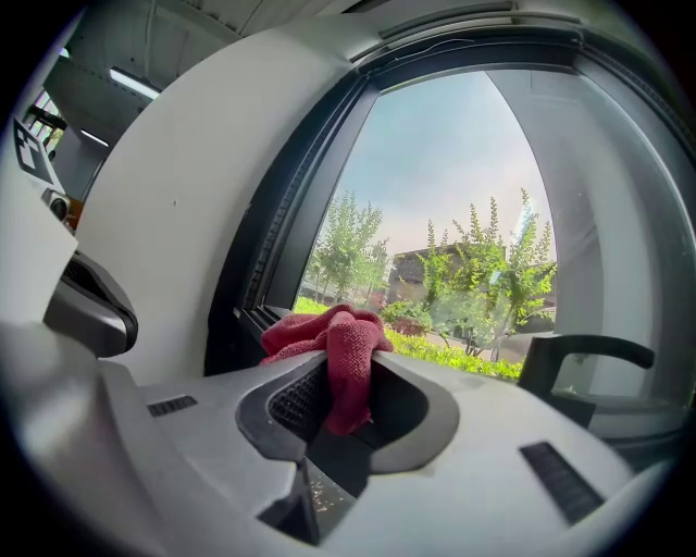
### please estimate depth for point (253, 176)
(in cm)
I'd estimate 23.4 centimeters.

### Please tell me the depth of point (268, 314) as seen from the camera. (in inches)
It's roughly 8.5 inches from the lens.

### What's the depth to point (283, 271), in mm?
Approximately 262 millimeters.

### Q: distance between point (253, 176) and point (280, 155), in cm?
Best guess: 7.1 centimeters.

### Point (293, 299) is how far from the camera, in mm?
The camera is 284 millimeters from point (293, 299).

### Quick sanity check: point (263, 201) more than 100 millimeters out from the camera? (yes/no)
Yes.

